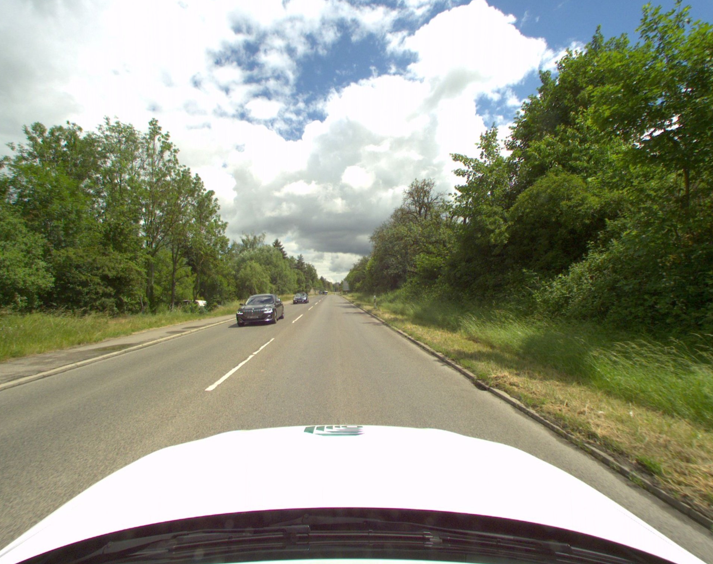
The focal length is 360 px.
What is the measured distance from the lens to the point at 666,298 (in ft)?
26.5

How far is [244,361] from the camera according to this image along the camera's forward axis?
25.3ft

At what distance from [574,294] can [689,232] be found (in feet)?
8.49

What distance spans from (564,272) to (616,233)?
1.87 meters

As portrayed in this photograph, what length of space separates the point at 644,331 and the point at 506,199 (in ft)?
28.1

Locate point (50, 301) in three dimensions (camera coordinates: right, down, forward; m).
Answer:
(-15.35, 0.95, 16.83)

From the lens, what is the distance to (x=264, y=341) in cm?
1093

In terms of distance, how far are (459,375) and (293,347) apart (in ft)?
15.9

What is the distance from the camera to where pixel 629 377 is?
17.9 ft

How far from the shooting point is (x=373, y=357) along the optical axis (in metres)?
8.26

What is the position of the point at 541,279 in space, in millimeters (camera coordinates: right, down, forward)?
(5782, -65, 11937)

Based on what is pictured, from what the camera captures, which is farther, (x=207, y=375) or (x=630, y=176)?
(x=630, y=176)

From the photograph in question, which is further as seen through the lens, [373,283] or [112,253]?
[373,283]

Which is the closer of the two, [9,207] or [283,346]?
[283,346]

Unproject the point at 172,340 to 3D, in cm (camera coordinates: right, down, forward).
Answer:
(-682, 213, 1271)

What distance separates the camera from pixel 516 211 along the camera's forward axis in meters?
14.0

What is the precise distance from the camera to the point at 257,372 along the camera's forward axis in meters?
6.64

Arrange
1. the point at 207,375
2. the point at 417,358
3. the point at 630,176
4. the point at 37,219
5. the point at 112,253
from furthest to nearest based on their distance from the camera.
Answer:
the point at 112,253
the point at 37,219
the point at 630,176
the point at 417,358
the point at 207,375

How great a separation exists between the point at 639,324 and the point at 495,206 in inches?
327

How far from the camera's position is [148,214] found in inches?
1025

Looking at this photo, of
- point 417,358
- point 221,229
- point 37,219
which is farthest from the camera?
point 221,229

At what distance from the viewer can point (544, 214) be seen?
41.4 feet

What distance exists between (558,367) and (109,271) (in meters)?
20.5
